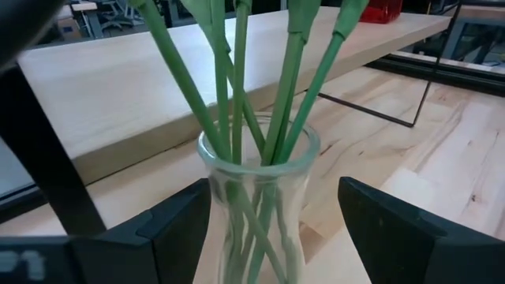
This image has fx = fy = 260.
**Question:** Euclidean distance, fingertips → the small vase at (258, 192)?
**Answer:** 0.8 in

